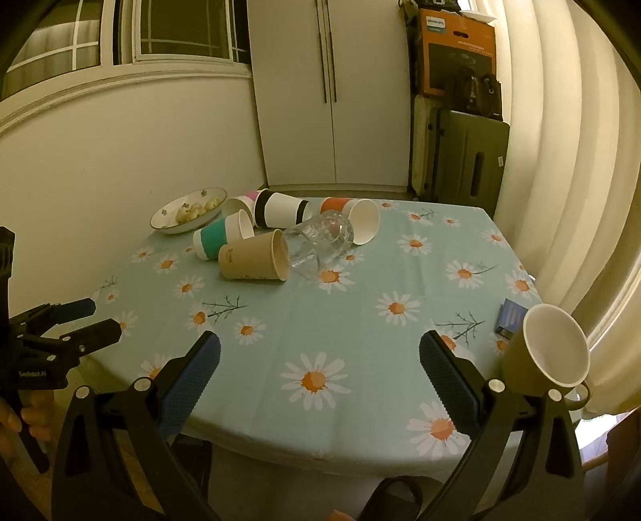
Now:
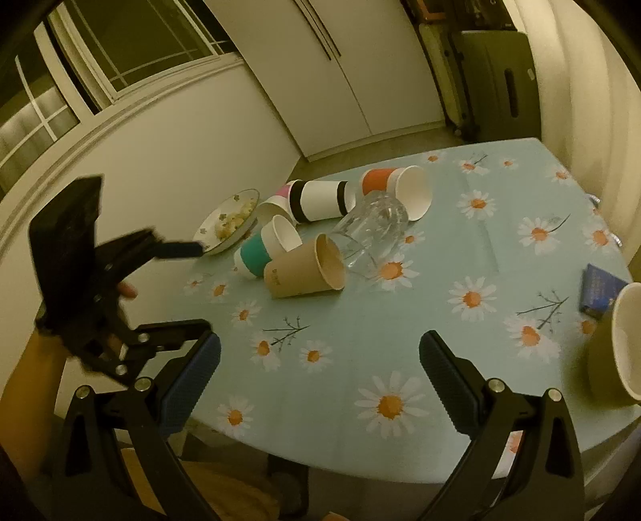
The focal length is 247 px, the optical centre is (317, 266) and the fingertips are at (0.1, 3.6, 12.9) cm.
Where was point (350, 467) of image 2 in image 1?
[269, 435]
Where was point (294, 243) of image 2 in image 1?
[251, 235]
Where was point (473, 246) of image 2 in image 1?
[404, 272]
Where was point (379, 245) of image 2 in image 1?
[323, 255]
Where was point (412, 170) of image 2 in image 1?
[367, 202]
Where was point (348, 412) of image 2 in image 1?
[273, 382]
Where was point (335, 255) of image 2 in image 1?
[284, 253]
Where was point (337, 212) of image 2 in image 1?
[293, 223]
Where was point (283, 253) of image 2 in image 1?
[240, 240]
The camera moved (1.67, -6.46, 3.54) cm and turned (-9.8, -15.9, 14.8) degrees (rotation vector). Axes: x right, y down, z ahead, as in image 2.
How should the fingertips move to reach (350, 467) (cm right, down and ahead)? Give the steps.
Same point in image 1: (269, 435)
Lens distortion: too large to triangulate
Depth ≈ 16.6 cm
Right of the camera ≈ 3.0 cm
Down from the camera ≈ 18.2 cm
From the fingertips = (right, down, depth) − fingertips = (3.0, 18.2, 16.6) − (0.1, 3.6, 12.9) = (2.9, 14.6, 3.7) cm
Between the fingers? no
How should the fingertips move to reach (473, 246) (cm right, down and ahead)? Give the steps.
Same point in image 1: (404, 272)
Lens distortion: noticeable, but triangulation still works here
Without the rotation = (404, 272) rotated by (9.8, 15.9, -14.8) degrees = (486, 191)
Shift in y = 191 − 246 = -55 px
Pixels from centre = 191 − 266 = -75 px
Depth = (focal length × move down − pixels from centre × move ahead) / shift = (247 × (-6.46) − (-75) × 3.54) / (-55) = (-1595.62 − (-265.5)) / (-55) = -1330.12 / (-55) = 24.2 cm
Right of the camera ≈ 18.0 cm
Down from the camera ≈ -2.3 cm
From the fingertips = (right, down, depth) − fingertips = (18.0, -2.3, 24.2) − (0.1, 3.6, 12.9) = (17.9, -5.9, 11.3) cm
Between the fingers? no
